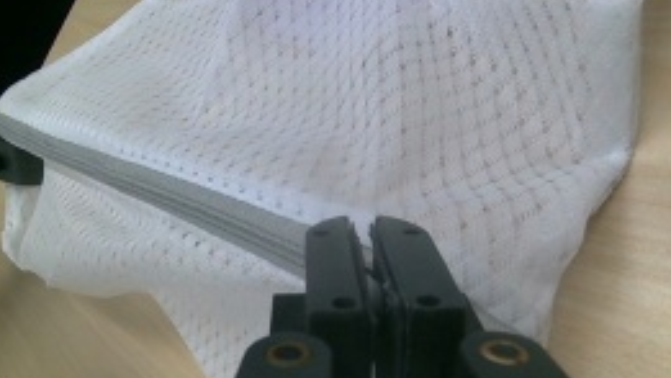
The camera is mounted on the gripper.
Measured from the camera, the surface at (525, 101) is 164 millimeters away.
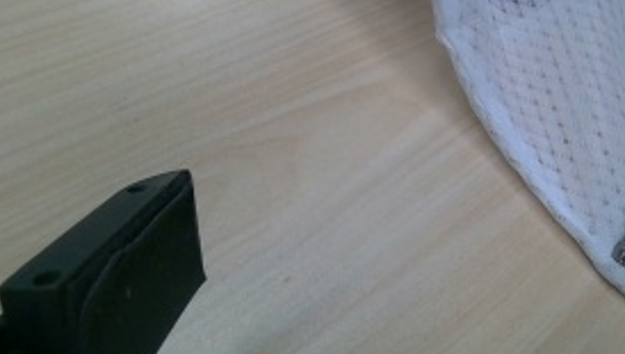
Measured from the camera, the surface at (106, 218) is 79 millimeters away.
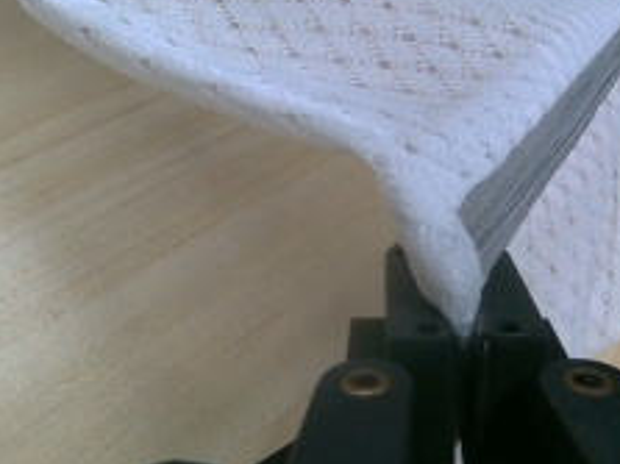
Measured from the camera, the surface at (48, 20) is 116 millimeters away.
